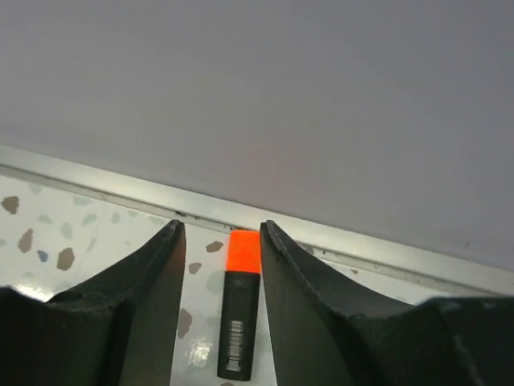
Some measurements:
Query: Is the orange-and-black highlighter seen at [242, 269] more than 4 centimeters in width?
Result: No
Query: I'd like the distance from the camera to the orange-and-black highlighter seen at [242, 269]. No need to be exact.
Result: Around 0.28 meters
